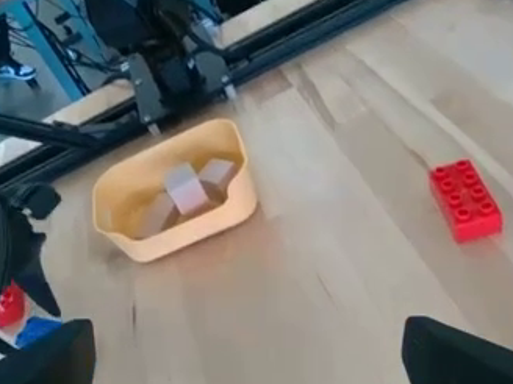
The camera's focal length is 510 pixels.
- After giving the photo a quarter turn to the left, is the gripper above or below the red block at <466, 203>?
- below
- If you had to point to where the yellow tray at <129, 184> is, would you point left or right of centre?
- left
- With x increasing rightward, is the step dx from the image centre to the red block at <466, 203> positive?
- yes
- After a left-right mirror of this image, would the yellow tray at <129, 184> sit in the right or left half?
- right
